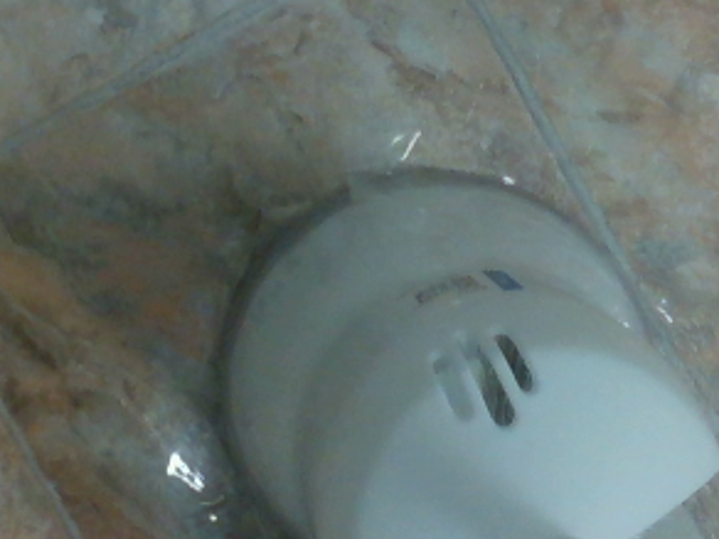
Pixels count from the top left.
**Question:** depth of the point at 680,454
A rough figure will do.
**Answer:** The depth is 32 centimeters.

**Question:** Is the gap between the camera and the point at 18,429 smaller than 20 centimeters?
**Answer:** nope

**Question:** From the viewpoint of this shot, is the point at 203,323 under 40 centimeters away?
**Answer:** nope

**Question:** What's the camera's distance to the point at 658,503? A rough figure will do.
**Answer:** Roughly 32 centimeters from the viewpoint.

